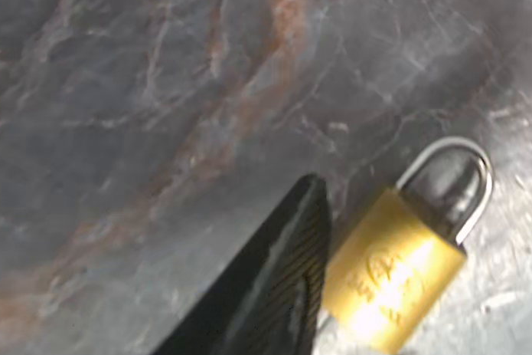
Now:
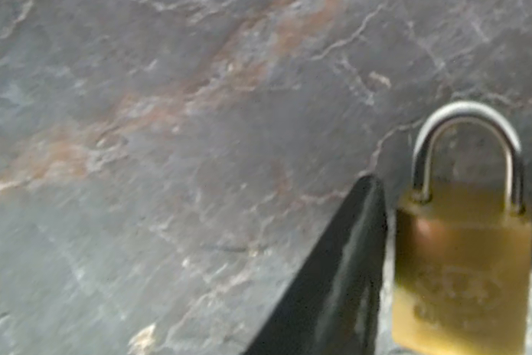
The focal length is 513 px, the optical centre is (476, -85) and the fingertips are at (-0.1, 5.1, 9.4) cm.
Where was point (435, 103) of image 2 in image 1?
[390, 133]
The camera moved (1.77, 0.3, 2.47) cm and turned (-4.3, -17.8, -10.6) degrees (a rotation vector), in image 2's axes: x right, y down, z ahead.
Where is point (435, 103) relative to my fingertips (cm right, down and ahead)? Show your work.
In image 1: (390, 133)
Lens distortion: small
Corrected for the turn = (390, 133) rotated by (4.3, 17.8, 10.6) degrees = (516, 82)
Parallax in x = 516 - 435 = 81 px
Pixels from centre = 516 - 476 = 40 px
Depth = (focal length * move right - pixels from centre * move ahead) / parallax = (513 * 1.77 - 40 * 2.47) / 81 = (908.01 - 98.8) / 81 = 809.21 / 81 = 10.0 cm
Right of the camera ≈ -0.8 cm
Down from the camera ≈ 3.4 cm
Offset = (right, down, depth) - fingertips = (-0.8, 3.4, 10.0) - (-0.1, 5.1, 9.4) = (-0.7, -1.7, 0.6) cm
Between the fingers? maybe
